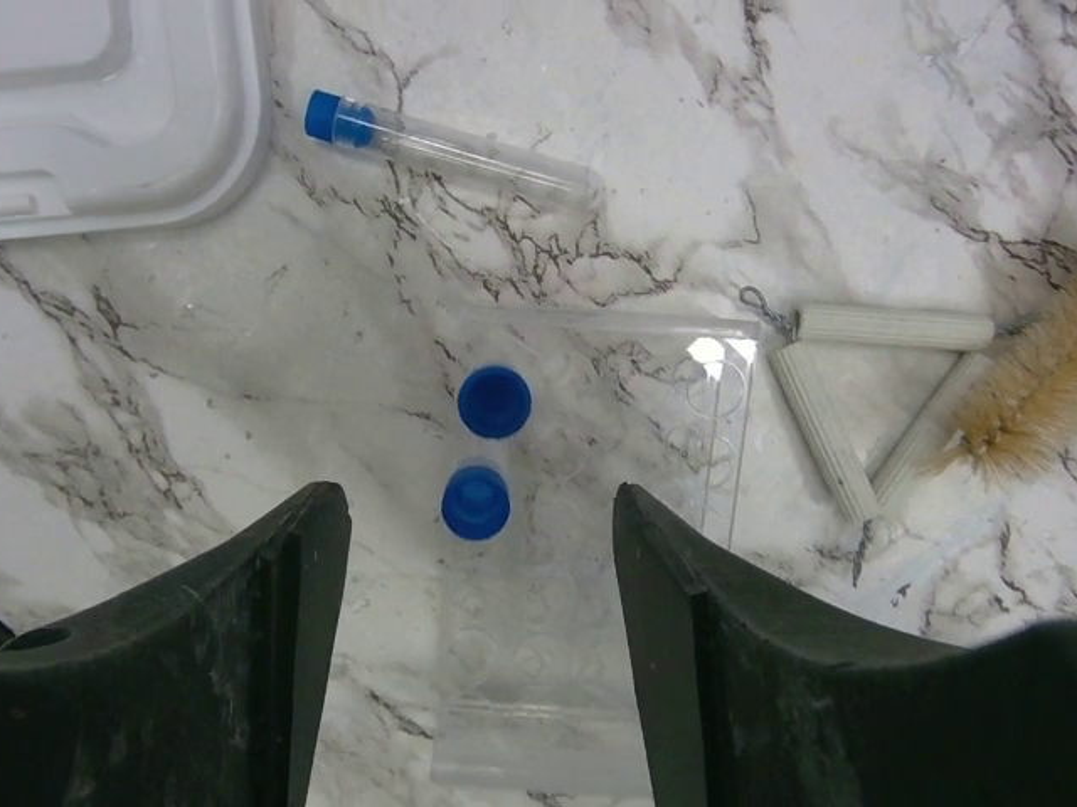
Prompt: After a quarter turn clockwise of the image, which of the blue cap at (477, 495) or the white lid at (15, 118) lies closer to the left edge?
Response: The blue cap

Prompt: Compared with the blue cap at (477, 495), does the white lid at (15, 118) have more room between it and the photo's bottom edge?
Response: Yes

Prompt: Cutting the photo along a vertical line between the blue cap at (477, 495) and the white lid at (15, 118), which half, left or right, would the white lid at (15, 118) end up in?
Response: Left

